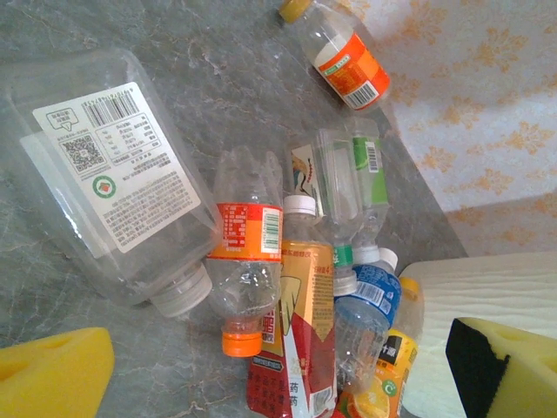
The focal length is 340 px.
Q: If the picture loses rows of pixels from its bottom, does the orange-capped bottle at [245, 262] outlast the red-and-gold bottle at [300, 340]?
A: yes
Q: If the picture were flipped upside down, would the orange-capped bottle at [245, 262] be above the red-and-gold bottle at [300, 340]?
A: no
